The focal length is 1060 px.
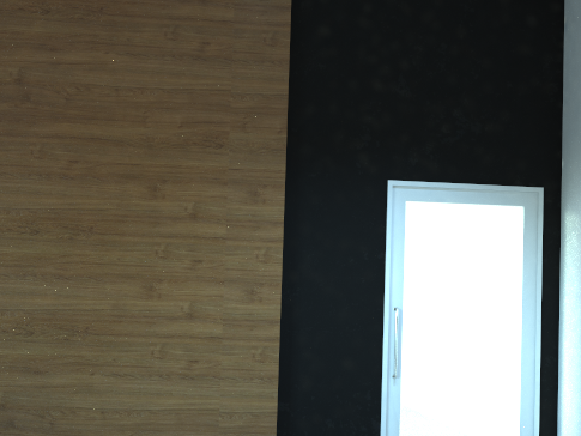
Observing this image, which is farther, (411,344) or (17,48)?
(411,344)

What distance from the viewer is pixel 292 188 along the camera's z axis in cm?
785

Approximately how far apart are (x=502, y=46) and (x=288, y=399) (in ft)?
10.2

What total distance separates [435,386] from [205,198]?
2211 mm

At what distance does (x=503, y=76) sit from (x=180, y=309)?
3.02 m

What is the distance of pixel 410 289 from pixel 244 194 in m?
1.44

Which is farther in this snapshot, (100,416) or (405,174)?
(405,174)

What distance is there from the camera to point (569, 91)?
812cm

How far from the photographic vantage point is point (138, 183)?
298 inches

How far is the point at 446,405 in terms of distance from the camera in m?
7.99

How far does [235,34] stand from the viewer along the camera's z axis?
774 cm

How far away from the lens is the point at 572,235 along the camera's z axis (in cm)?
798

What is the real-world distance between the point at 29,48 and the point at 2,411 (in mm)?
2579

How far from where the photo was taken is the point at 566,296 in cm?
804

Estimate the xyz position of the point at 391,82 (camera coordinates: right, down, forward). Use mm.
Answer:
(751, -1021, 8017)

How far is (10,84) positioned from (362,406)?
3.46 m

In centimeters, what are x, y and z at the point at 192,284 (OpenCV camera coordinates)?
(-71, 48, 760)

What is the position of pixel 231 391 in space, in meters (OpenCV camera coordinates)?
(-0.42, 1.24, 7.61)

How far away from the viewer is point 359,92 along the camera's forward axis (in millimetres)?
7976

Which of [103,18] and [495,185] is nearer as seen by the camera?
[103,18]

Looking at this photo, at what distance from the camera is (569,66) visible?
8.13 m
